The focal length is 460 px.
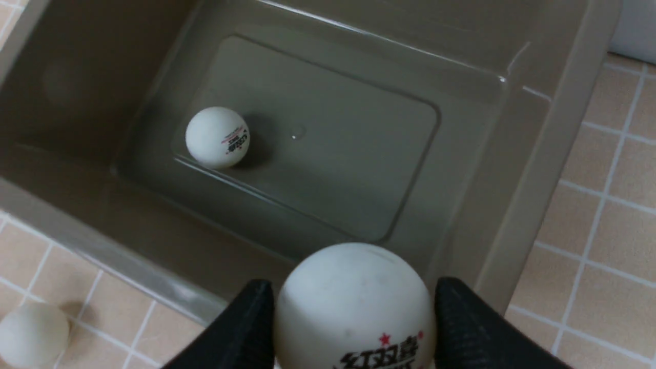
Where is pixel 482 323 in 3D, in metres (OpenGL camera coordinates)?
(0.028, -0.025, -0.090)

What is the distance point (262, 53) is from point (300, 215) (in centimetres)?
12.4

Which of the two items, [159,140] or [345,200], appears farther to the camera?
[159,140]

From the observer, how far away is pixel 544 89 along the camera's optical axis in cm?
22.3

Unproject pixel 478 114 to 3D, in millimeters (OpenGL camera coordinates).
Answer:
(90, 50, -297)

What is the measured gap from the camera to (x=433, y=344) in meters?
0.107

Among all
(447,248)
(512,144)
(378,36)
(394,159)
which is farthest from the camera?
(378,36)

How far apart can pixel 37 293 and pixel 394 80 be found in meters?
0.291

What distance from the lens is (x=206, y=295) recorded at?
0.209 meters

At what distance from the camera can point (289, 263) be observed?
0.295 m

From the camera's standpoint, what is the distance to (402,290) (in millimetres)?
104

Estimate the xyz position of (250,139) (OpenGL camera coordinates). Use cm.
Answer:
(-6.1, 3.7, -32.3)

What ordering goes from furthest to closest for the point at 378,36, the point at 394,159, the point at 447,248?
the point at 378,36 → the point at 394,159 → the point at 447,248

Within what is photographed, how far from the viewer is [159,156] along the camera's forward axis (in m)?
0.334

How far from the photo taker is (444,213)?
288 mm

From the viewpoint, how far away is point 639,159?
27.3cm

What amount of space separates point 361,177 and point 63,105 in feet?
0.645

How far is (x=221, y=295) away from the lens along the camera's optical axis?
0.691 ft

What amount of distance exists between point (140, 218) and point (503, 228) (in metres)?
0.202

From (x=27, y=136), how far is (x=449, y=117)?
0.263 m

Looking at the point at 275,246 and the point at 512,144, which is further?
the point at 275,246

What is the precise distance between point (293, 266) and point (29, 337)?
0.166 meters
